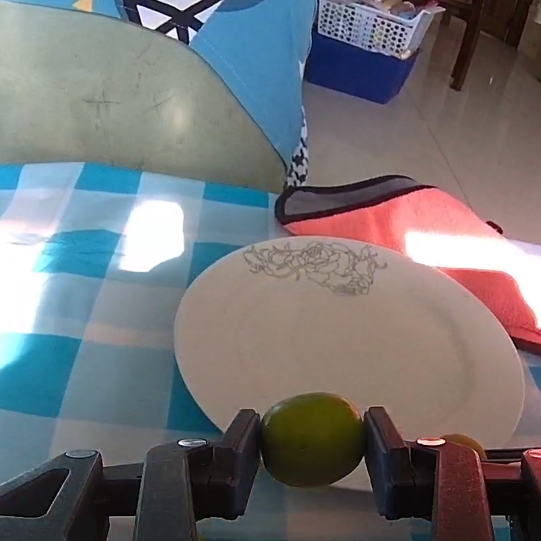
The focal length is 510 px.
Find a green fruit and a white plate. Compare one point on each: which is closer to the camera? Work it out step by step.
Green fruit: at (313, 434), depth ≈ 13.1 cm
White plate: at (301, 314), depth ≈ 31.3 cm
Depths: 13.1 < 31.3
Closer to the camera: green fruit
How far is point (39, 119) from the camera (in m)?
0.38
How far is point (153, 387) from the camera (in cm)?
25.3
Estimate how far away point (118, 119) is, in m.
0.39
